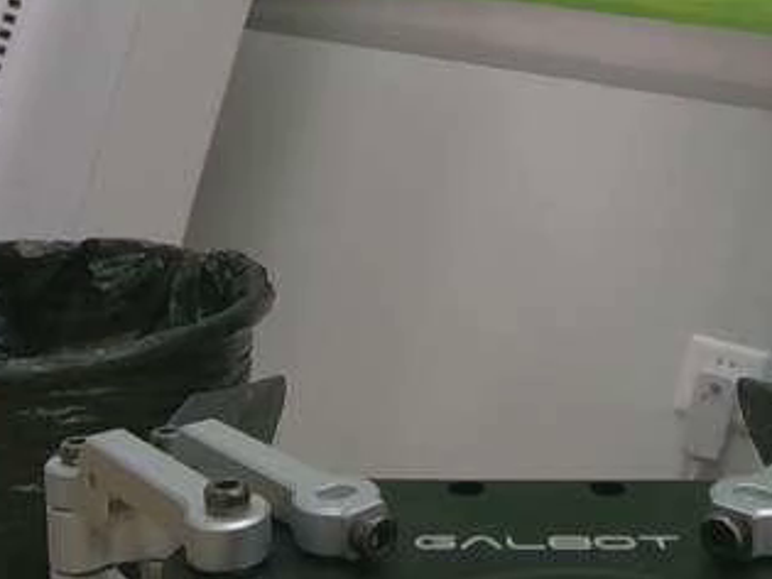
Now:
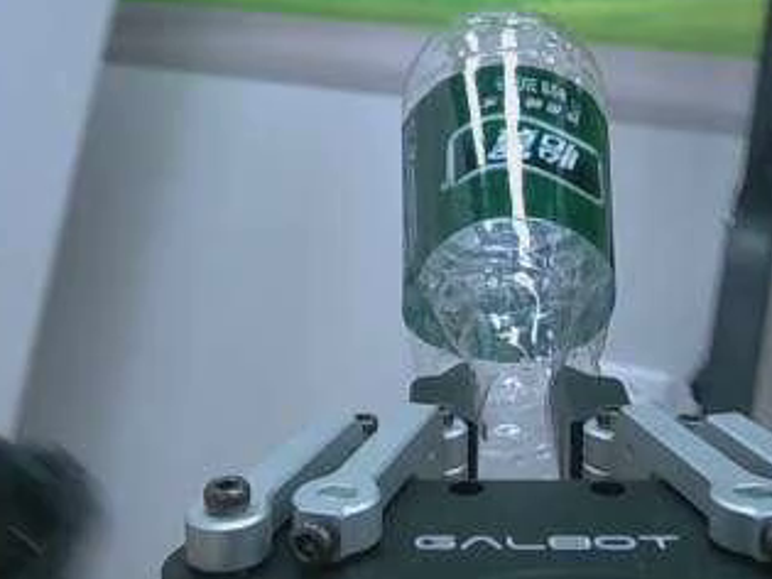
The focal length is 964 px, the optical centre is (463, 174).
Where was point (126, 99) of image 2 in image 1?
[265, 63]
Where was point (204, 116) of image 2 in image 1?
[334, 81]
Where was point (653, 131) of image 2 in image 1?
[765, 114]
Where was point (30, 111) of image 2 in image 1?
[182, 63]
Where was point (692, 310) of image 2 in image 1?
out of view
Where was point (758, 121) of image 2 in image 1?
out of view
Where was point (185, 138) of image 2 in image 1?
[315, 101]
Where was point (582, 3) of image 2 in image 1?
out of view
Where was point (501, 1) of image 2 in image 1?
out of view
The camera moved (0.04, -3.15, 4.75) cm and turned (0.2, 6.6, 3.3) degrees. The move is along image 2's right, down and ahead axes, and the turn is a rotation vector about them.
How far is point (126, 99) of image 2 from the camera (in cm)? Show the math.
Same point in image 1: (265, 63)
Lens distortion: small
Without the rotation = (265, 63) rotated by (-0.2, -6.6, -3.3) degrees = (140, 78)
Disparity in y = 78 - 99 = -21 px
Pixels from centre = 78 - 174 = -96 px
Depth = (focal length * move down - pixels from centre * move ahead) / disparity = (964 * (-3.15) - (-96) * 4.75) / (-21) = (-3036.6 - (-456)) / (-21) = -2580.6 / (-21) = 122.9 cm
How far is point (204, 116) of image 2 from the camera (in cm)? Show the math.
Same point in image 1: (334, 81)
Lens distortion: small
Without the rotation = (334, 81) rotated by (-0.2, -6.6, -3.3) degrees = (214, 93)
Disparity in y = 93 - 116 = -23 px
Pixels from centre = 93 - 174 = -81 px
Depth = (focal length * move down - pixels from centre * move ahead) / disparity = (964 * (-3.15) - (-81) * 4.75) / (-23) = (-3036.6 - (-384.75)) / (-23) = -2651.85 / (-23) = 115.3 cm
